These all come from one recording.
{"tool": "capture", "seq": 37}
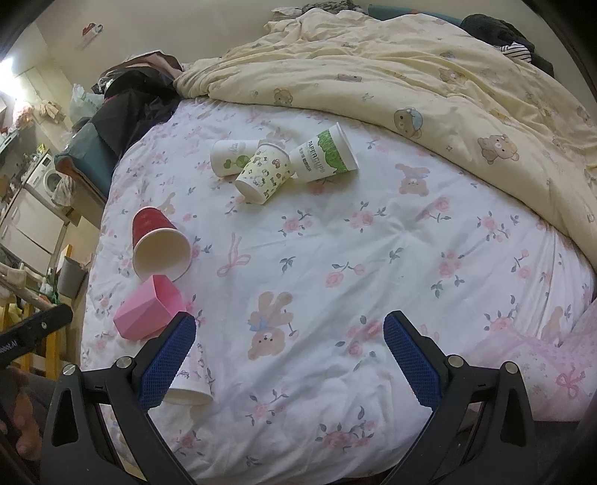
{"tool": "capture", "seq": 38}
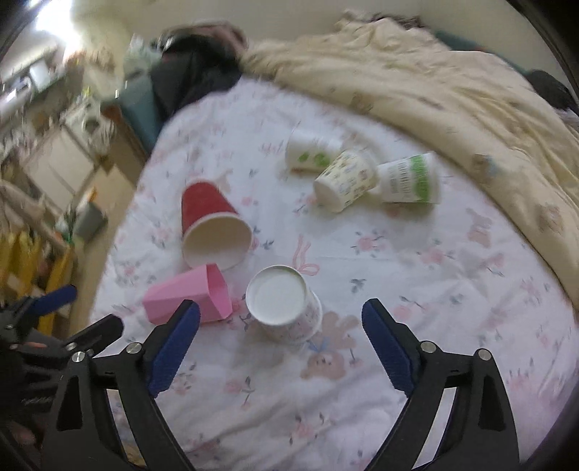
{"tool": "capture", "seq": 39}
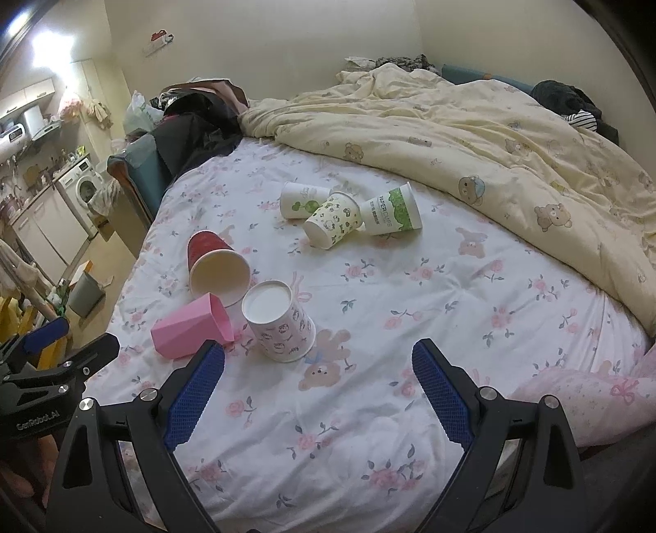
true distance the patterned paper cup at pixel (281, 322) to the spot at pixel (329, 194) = 26.1 cm.
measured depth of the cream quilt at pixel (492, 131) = 43.4 cm.
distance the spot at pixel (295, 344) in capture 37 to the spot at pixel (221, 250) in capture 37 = 16.7 cm.
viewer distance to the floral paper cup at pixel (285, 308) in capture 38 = 17.3 cm.
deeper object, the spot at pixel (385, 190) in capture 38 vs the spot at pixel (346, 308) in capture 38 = The spot at pixel (385, 190) in capture 38.
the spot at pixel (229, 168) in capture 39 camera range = 66.8 cm.
